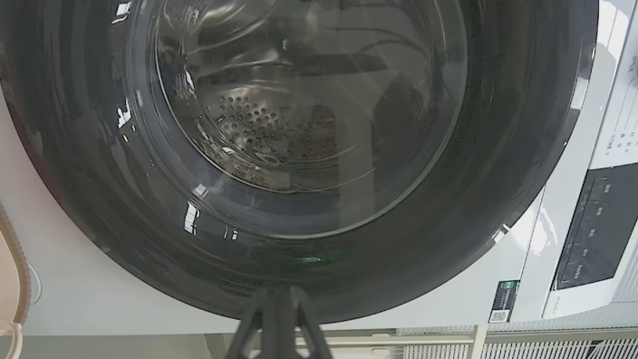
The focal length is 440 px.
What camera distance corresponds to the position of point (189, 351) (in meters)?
1.480

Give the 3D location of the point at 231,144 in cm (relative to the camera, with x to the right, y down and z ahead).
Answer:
(-9.4, -3.7, 49.1)

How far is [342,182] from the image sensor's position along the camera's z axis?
1.593 ft

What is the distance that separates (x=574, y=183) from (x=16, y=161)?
1.930 ft

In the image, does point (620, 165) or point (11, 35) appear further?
point (620, 165)

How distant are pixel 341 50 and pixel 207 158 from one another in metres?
0.178

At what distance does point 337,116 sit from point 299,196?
0.094m

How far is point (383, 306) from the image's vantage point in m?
0.471

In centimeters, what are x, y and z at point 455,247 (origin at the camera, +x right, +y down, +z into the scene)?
(13.9, 7.0, 45.3)

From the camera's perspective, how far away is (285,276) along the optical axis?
471 mm

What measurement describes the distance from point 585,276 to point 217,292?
43.7 centimetres

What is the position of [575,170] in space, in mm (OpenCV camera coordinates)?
(262, -6, 477)

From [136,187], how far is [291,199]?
0.167 metres

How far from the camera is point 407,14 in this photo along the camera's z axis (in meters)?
0.438

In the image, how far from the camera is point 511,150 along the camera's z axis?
420 millimetres

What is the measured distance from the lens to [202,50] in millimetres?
460

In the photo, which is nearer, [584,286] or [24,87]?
[24,87]

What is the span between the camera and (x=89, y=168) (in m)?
0.413

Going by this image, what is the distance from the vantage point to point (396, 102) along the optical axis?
46.3 centimetres

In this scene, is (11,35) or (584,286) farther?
(584,286)

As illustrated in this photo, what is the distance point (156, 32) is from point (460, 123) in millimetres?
301
